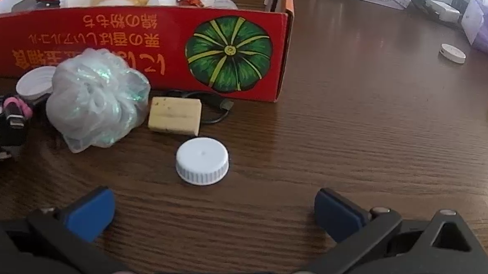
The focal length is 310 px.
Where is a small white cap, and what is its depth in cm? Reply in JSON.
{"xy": [201, 158], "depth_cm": 17.2}
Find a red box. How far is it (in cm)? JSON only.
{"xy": [229, 52], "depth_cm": 20.7}
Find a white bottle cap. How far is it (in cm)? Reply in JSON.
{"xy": [33, 84], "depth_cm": 22.2}
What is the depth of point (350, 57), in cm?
29.9
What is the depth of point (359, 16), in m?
0.410
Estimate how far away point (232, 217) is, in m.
0.153
